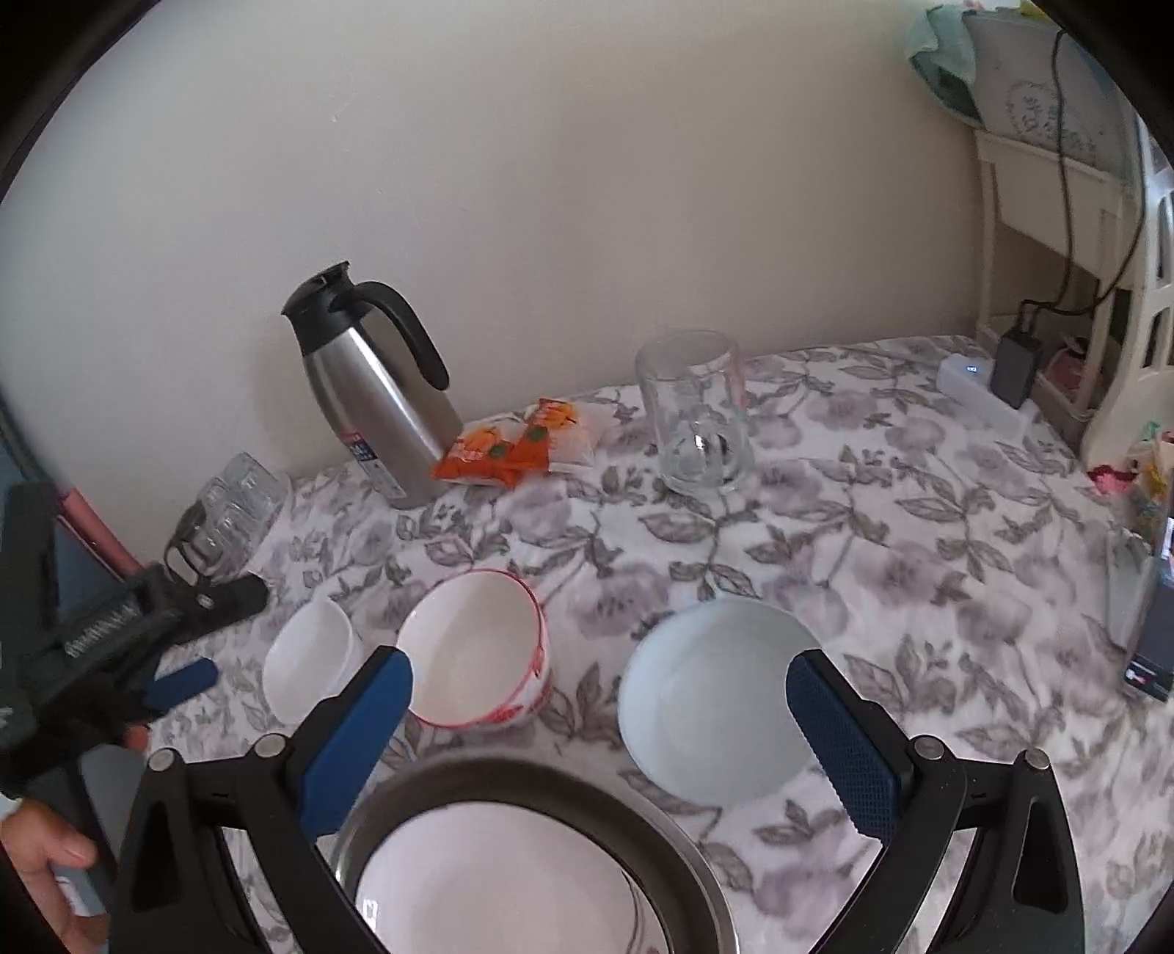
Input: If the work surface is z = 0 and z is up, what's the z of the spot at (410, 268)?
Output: 212 mm
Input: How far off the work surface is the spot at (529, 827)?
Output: 55 mm
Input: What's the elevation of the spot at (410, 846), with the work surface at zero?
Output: 57 mm
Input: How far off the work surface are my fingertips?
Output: 161 mm
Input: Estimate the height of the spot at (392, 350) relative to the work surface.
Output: 159 mm
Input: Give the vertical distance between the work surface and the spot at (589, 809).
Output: 55 mm
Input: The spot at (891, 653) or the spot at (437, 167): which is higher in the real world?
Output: the spot at (437, 167)
